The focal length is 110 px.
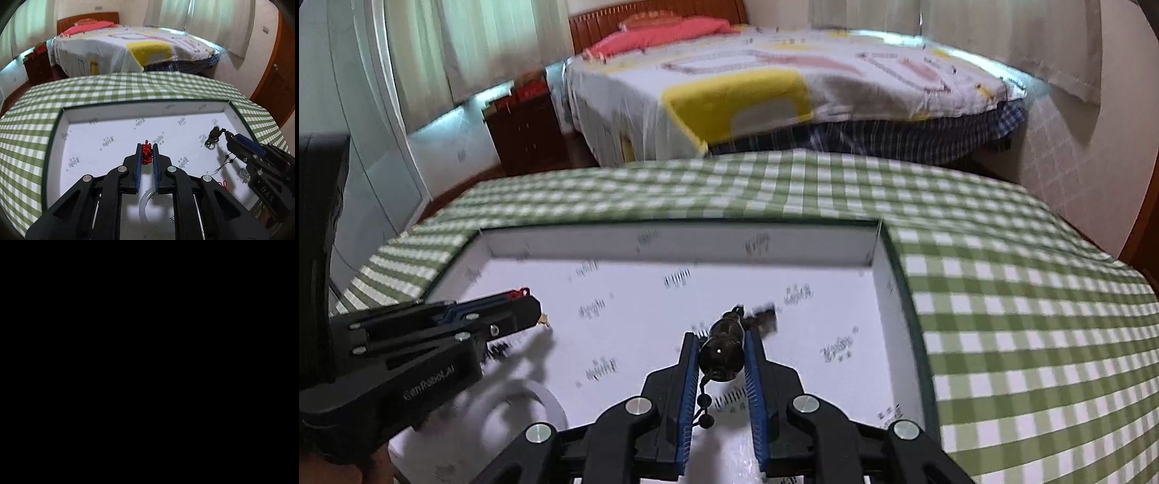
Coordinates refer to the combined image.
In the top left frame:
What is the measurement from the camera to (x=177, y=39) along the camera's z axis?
701mm

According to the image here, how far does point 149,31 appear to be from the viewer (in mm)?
795

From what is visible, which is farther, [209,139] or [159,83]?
[159,83]

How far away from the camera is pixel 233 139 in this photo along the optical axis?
4.62 inches

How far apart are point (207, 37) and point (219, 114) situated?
144.5 cm

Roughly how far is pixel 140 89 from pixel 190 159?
172 millimetres

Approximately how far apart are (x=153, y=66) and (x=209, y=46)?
4.173ft

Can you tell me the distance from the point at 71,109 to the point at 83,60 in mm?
508

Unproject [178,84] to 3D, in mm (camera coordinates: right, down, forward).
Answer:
(95, -107, 325)

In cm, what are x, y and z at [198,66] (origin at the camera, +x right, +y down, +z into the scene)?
(42.2, -43.7, 80.9)

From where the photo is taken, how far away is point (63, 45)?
688 mm

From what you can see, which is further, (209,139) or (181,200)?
(209,139)

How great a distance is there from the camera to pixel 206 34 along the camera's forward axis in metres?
1.011

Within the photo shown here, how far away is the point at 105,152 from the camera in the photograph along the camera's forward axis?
0.465 feet

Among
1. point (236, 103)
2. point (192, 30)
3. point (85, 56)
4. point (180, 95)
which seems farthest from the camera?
point (192, 30)

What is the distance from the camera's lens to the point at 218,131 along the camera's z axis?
0.156m

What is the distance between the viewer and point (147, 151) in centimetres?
11.6
